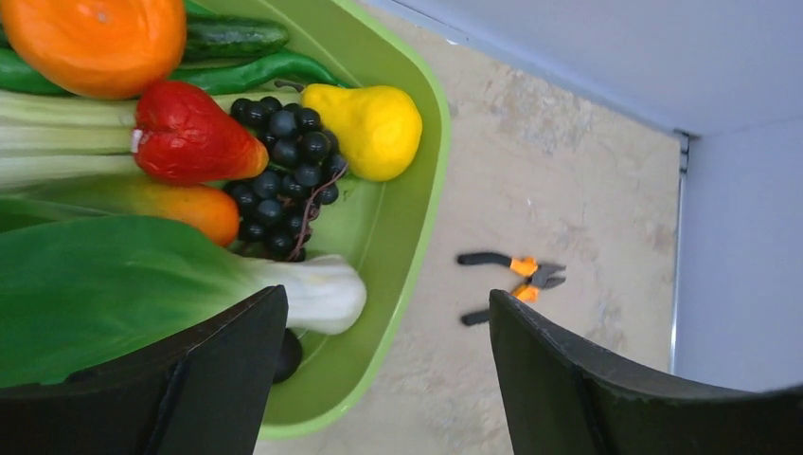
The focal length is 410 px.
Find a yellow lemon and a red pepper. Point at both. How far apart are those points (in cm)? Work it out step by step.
Yellow lemon: pixel (374, 128), depth ≈ 28.0 cm
Red pepper: pixel (189, 137), depth ≈ 21.7 cm
Difference across the image ≈ 9.6 cm
Depth difference = 28.0 - 21.7 = 6.3 cm
Straight-line distance = √(difference across the image² + depth difference²) = √(9.6² + 6.3²) = 11.5 cm
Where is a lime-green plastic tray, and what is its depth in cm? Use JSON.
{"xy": [417, 237], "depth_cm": 29.4}
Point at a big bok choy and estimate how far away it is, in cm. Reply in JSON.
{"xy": [142, 294], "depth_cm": 17.8}
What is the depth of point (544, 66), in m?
0.47
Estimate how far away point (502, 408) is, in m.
0.42
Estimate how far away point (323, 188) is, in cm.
28.4
